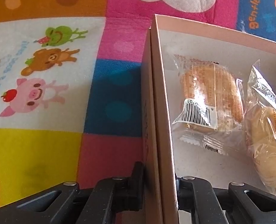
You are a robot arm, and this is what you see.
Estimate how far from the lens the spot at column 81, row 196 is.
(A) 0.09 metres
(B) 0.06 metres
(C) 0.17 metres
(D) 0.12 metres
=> (A)
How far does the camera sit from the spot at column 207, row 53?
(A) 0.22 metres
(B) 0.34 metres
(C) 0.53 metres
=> (A)
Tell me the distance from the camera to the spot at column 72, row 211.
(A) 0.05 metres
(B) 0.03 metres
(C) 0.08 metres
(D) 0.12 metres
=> (C)
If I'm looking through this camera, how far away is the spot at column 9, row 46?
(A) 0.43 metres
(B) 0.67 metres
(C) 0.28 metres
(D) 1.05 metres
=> (C)
